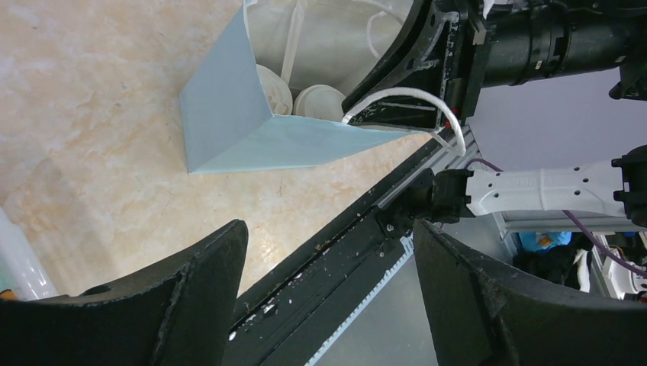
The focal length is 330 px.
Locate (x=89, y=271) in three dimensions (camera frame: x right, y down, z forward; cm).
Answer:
(-26.7, 9.8, 36.4)

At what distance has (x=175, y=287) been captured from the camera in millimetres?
80

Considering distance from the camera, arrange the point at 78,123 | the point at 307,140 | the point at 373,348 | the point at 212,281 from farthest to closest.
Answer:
the point at 373,348 → the point at 78,123 → the point at 307,140 → the point at 212,281

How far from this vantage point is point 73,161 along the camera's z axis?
1.209 ft

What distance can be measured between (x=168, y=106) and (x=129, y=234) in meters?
0.17

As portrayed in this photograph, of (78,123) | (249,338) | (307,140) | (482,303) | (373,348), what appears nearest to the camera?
(482,303)

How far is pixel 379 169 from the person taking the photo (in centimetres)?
64.8

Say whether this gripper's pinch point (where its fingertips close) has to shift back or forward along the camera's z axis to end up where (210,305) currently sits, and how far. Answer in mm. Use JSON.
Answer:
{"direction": "back", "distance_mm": 46}

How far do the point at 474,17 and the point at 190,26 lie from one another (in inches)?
16.08

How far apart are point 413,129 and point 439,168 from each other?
508 mm

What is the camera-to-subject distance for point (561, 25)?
21.9 centimetres

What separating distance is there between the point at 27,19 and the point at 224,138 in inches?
10.94

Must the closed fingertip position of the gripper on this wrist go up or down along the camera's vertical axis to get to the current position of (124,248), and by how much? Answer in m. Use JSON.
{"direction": "down", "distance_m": 0.058}

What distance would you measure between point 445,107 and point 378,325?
0.46m

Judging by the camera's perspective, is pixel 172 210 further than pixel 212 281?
Yes

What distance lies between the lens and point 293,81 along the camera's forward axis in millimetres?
453

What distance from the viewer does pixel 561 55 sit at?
22.6cm

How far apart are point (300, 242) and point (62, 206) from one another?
306mm

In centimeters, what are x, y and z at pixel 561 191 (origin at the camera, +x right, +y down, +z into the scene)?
(31.8, 1.1, 44.6)

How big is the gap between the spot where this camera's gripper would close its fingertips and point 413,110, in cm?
15.7

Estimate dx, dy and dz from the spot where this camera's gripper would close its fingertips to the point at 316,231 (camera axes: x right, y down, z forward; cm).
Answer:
(-2.1, 6.0, 39.7)

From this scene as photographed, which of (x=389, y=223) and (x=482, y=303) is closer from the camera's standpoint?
(x=482, y=303)

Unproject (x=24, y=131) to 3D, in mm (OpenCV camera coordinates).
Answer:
(-324, -55, 347)

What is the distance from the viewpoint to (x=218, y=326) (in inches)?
4.35

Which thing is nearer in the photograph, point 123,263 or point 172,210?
point 123,263

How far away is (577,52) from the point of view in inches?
8.80

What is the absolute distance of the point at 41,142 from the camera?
1.161 ft
